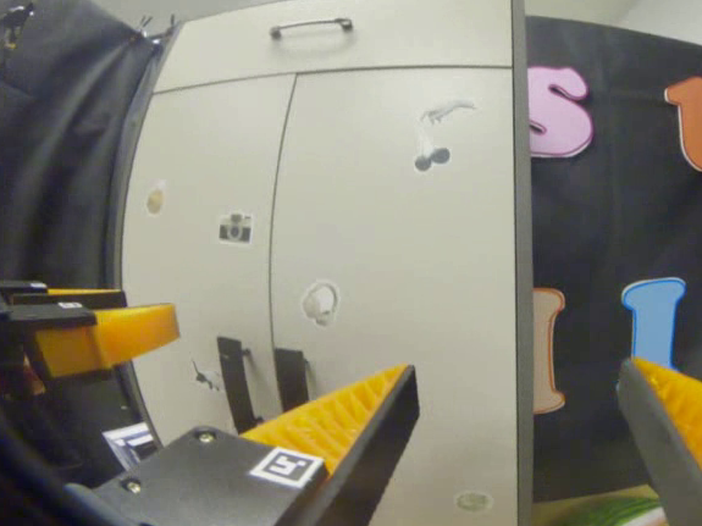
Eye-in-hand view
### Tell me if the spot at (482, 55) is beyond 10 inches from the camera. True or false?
True.

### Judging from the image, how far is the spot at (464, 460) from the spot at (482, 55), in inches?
19.2 inches.

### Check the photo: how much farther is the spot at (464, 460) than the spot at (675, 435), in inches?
10.4 inches.

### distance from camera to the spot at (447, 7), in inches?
14.8 inches.

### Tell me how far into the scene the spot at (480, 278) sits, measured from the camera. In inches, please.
13.1 inches.

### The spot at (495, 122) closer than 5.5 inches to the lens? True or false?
False.

